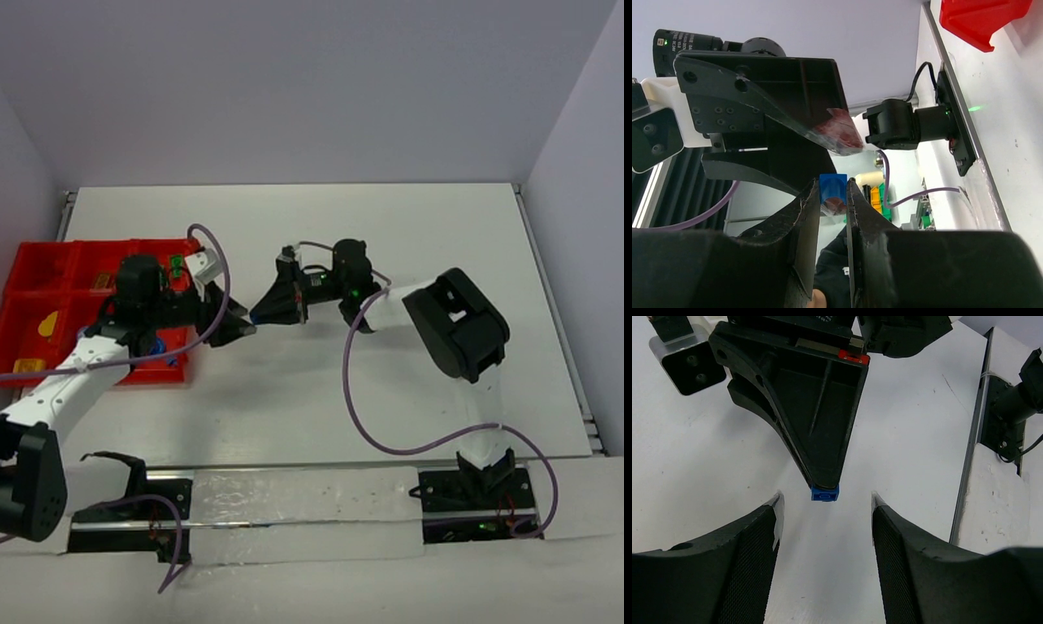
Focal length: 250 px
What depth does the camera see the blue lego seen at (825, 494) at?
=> 14.8 cm
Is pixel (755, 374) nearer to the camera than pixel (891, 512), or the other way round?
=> pixel (891, 512)
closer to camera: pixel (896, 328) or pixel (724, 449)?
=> pixel (896, 328)
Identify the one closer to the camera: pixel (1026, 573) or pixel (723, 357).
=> pixel (1026, 573)
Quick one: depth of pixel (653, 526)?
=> 26.3 cm
